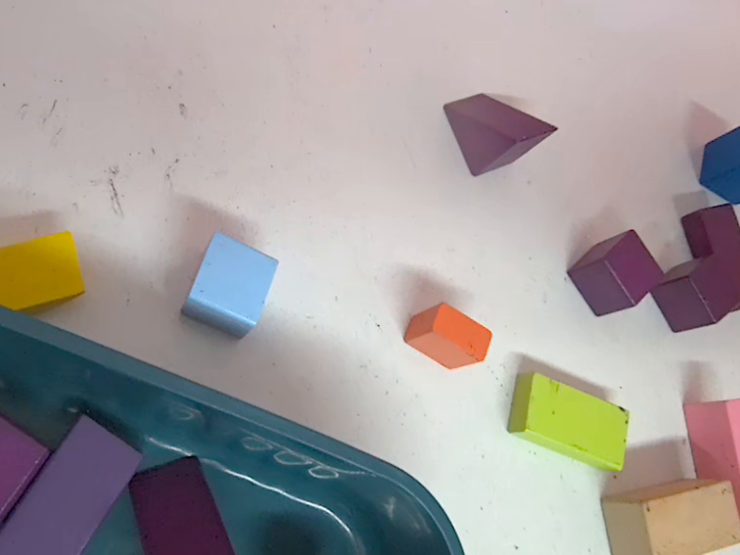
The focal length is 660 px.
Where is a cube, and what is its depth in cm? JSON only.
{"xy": [231, 286], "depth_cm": 27.2}
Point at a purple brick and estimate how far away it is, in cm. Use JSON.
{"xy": [42, 538], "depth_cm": 23.9}
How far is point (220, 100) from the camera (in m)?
0.321
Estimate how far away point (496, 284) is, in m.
0.351
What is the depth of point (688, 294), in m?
0.365
